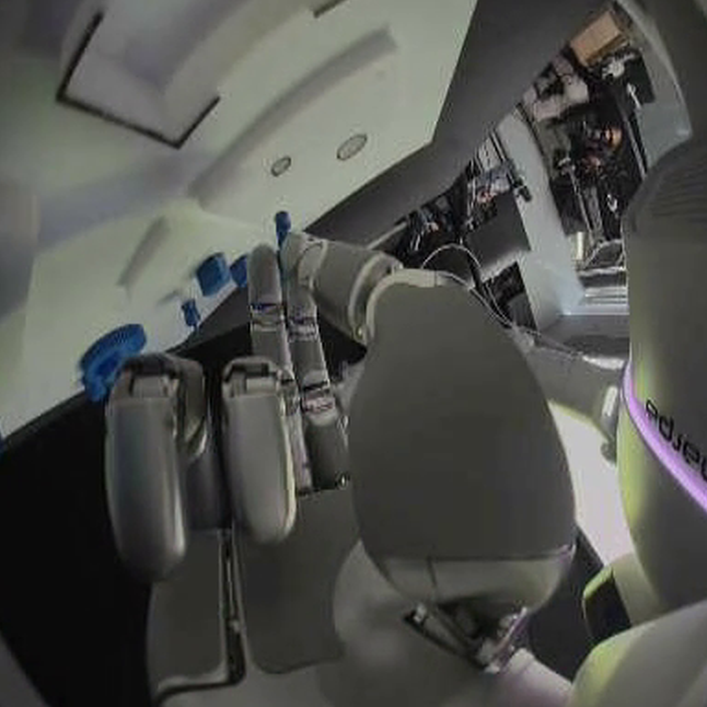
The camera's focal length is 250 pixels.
sensor-to-pixel 301,201 distance ... 17.9cm
closest to lens, pixel 448,210 or pixel 374,109 ... Pixel 374,109
pixel 166,203 depth value ... 8.8cm
pixel 179,225 camera distance ... 10.7cm
farther target (pixel 479,109, pixel 194,232) ... Pixel 479,109
